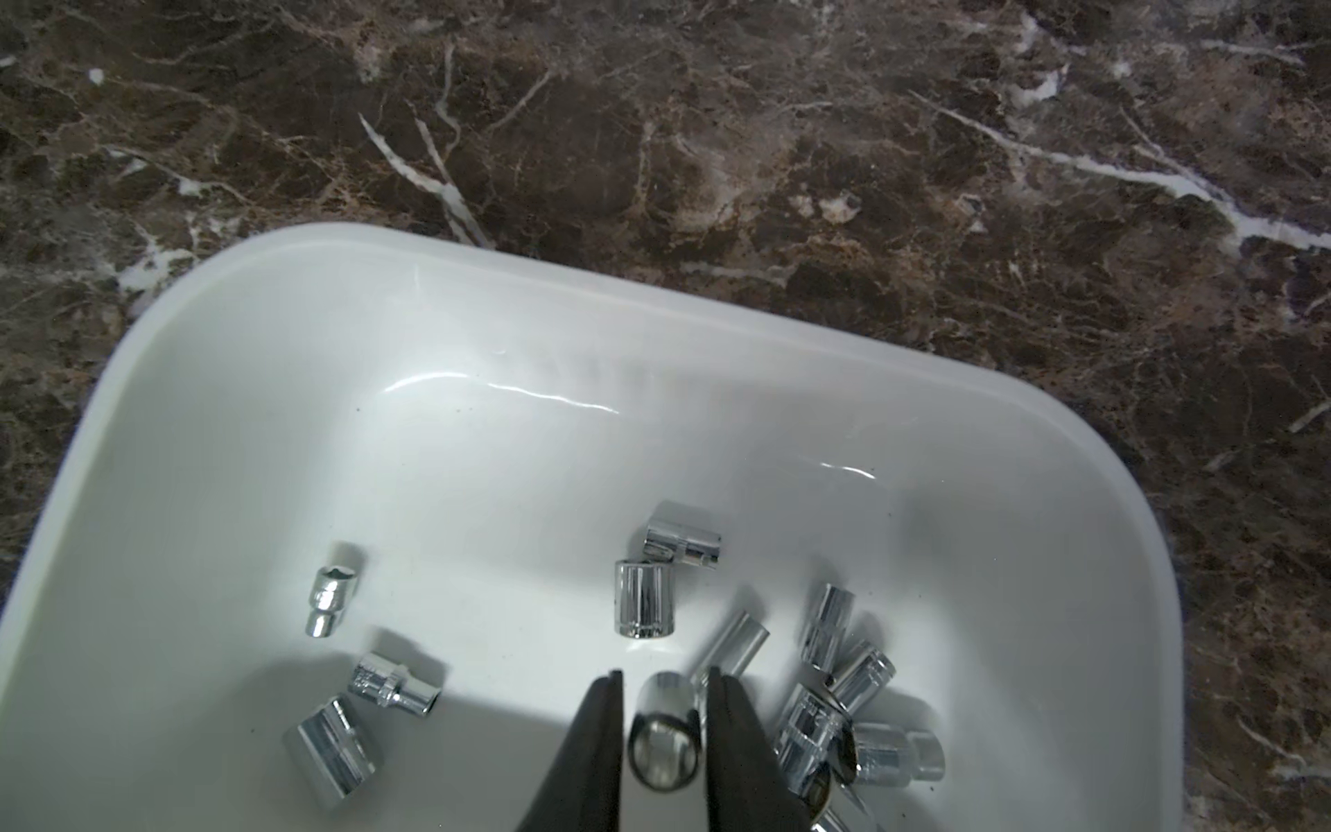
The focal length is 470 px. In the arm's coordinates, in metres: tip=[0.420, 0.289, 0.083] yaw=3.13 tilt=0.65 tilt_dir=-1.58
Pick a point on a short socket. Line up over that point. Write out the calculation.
Short socket: pixel (645, 582)
Going straight down, the gripper lands at: (661, 691)
Offset right in the image ≈ -0.005 m
Offset up in the image ≈ 0.013 m
Image right, in the arm's axes = (cos(yaw), sin(yaw)) = (cos(3.13), sin(3.13)) = (-1.000, 0.012)
Image up, in the arm's axes = (-sin(yaw), cos(yaw)) = (-0.012, -1.000)
Move = offset right * image right + offset up * image up = -0.005 * (-1.000, 0.012) + 0.013 * (-0.012, -1.000) = (0.005, -0.013) m
New position = tip + move = (0.420, 0.289) + (0.005, -0.013) = (0.425, 0.276) m
Distance to move = sqrt(0.005^2 + (-0.013)^2) = 0.014 m
Lined up before the move (within 0.02 m)? 0.014 < 0.02, so yes
